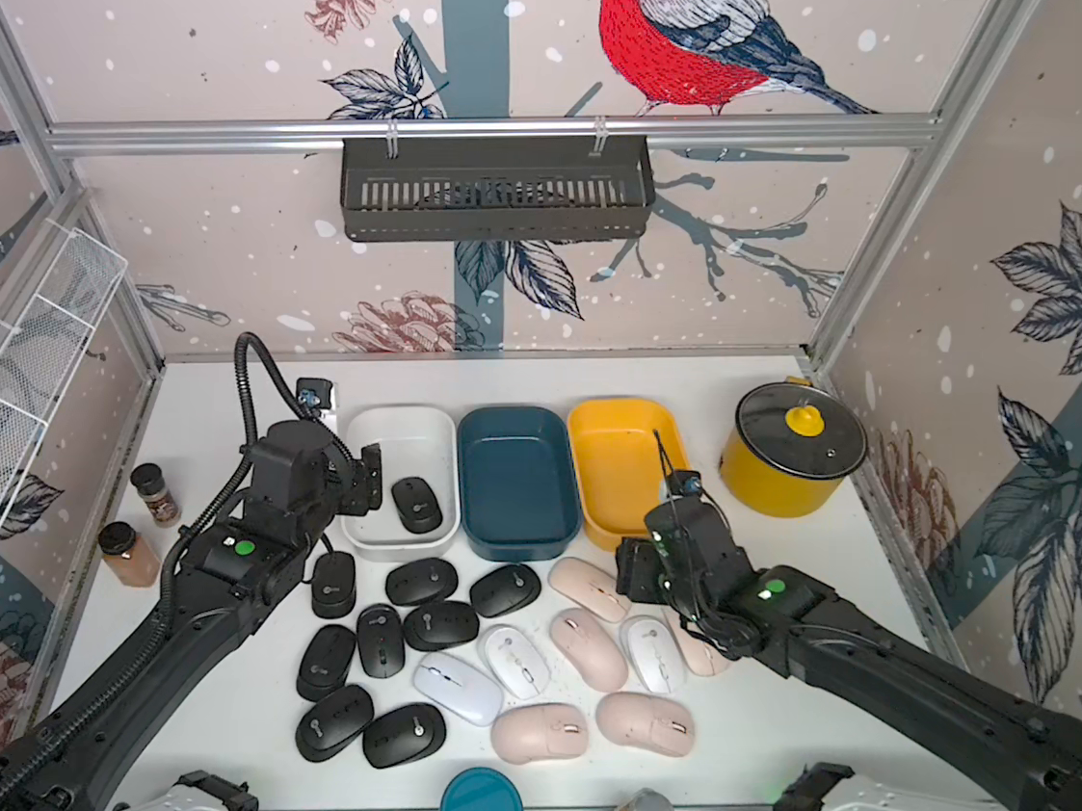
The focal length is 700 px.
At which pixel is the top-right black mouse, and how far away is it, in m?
(510, 588), 0.921 m
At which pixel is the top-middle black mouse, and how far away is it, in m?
(425, 579), 0.932 m
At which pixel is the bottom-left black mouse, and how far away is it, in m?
(352, 708), 0.824 m
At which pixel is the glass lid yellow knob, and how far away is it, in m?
(804, 427), 0.952 m
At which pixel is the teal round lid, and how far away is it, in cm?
(482, 810), 70.6 cm
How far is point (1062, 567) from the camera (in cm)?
75.4
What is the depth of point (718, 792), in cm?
78.9
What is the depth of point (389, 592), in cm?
94.4
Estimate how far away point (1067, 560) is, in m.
0.75
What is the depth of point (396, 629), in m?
0.89
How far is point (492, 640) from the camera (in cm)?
87.9
